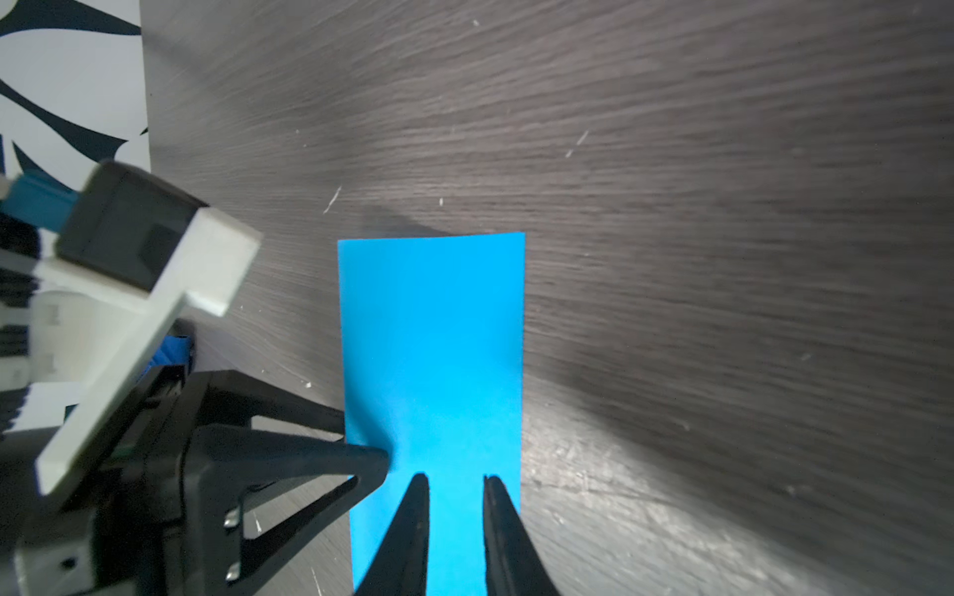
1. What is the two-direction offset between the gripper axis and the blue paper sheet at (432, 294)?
Left by 1.0 centimetres / up by 2.6 centimetres.
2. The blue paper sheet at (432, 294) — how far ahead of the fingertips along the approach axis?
Roughly 6.5 centimetres.
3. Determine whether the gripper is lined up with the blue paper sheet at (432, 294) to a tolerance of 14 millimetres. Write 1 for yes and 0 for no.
0
